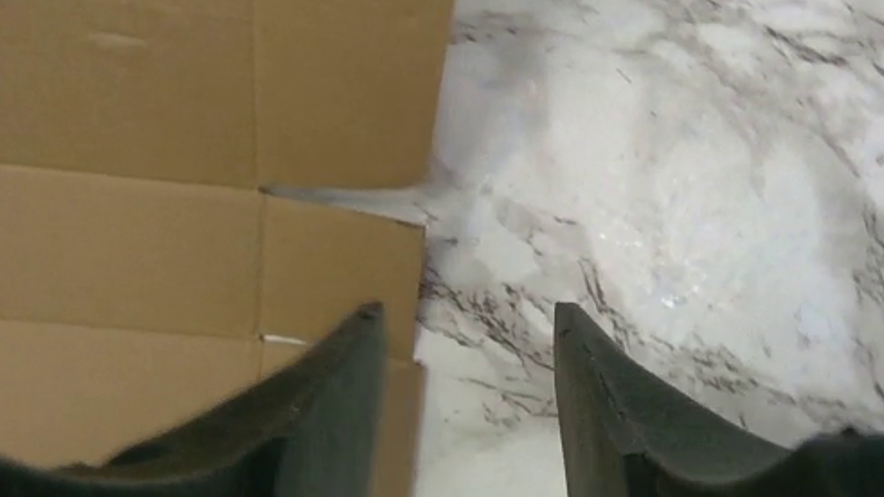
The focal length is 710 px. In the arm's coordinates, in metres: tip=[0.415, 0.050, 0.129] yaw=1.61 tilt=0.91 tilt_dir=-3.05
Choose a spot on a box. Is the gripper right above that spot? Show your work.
Box: pixel (83, 280)
Going straight down, the gripper lands at: (506, 290)
Error right in the image: about -0.154 m
Error up in the image: about 0.006 m
Image right, in the arm's axes = (cos(yaw), sin(yaw)) = (cos(1.61), sin(1.61)) = (-0.039, 0.999)
Image up, in the arm's axes = (-sin(yaw), cos(yaw)) = (-0.999, -0.039)
Move = error right * image right + error up * image up = -0.154 * (-0.039, 0.999) + 0.006 * (-0.999, -0.039) = (0.000, -0.154) m
Goal = tip + move = (0.415, 0.050) + (0.000, -0.154) = (0.415, -0.104) m
Distance to move = sqrt(0.000^2 + (-0.154)^2) = 0.154 m
Lined up (within 0.02 m)? 0.154 >= 0.02, so no
